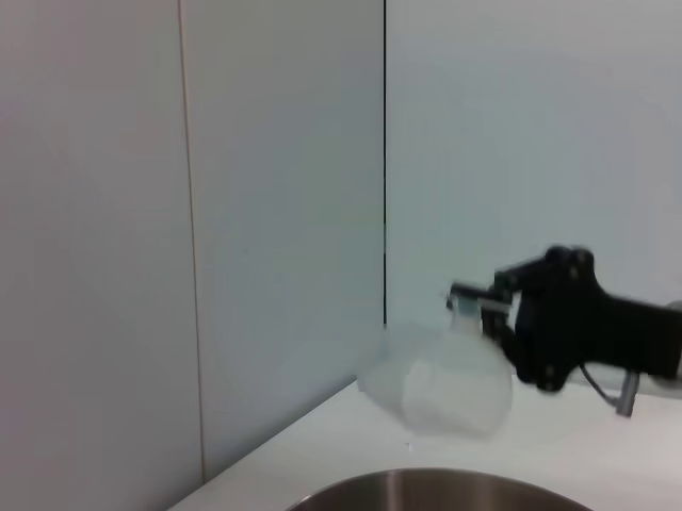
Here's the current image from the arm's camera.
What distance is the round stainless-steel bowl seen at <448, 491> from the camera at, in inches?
17.3

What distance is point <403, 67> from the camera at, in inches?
33.9

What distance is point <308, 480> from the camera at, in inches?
24.2

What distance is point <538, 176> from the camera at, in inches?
32.1

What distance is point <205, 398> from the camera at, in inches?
24.3

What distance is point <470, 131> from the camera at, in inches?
33.1

